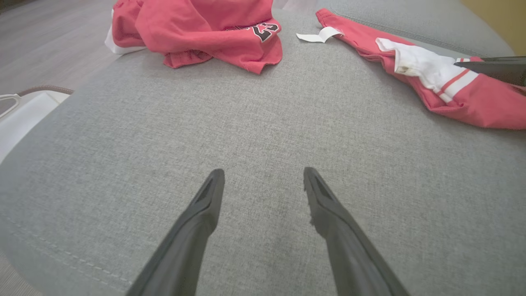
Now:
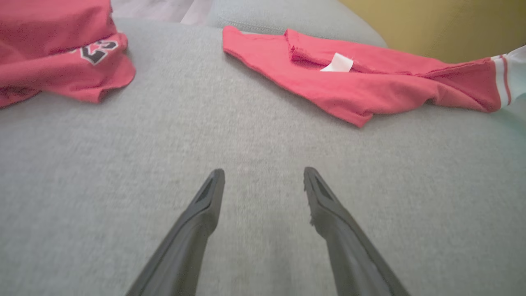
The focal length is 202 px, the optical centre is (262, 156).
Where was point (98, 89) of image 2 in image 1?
[262, 63]
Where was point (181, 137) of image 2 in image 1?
[326, 113]
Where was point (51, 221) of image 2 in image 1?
[232, 156]
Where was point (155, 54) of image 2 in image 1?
[295, 40]
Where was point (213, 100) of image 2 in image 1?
[350, 87]
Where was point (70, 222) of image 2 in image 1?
[246, 160]
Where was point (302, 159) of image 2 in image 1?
[437, 157]
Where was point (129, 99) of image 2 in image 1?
[281, 75]
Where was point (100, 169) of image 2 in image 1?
[265, 126]
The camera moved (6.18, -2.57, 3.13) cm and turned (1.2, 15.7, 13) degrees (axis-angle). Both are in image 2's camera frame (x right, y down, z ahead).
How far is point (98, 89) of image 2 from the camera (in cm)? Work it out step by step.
Match in image 1: (262, 63)
Lens distortion: small
With the camera's turn undone = (262, 63) rotated by (-1.2, -15.7, -13) degrees = (184, 72)
Shift in x = 184 − 98 = 86 px
Pixels from centre = 184 − 262 = -78 px
Depth = (focal length × move right − pixels from centre × move ahead) ÷ shift = (202 × 6.18 − (-78) × 3.13) ÷ 86 = (1248.36 − (-244.14)) ÷ 86 = 1492.5 ÷ 86 = 17.4 cm
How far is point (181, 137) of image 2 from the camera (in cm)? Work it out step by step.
Match in image 1: (326, 113)
Lens distortion: small
With the camera's turn undone = (326, 113) rotated by (-1.2, -15.7, -13) degrees = (259, 112)
Shift in x = 259 − 181 = 78 px
Pixels from centre = 259 − 262 = -3 px
Depth = (focal length × move right − pixels from centre × move ahead) ÷ shift = (202 × 6.18 − (-3) × 3.13) ÷ 78 = (1248.36 − (-9.39)) ÷ 78 = 1257.75 ÷ 78 = 16.1 cm
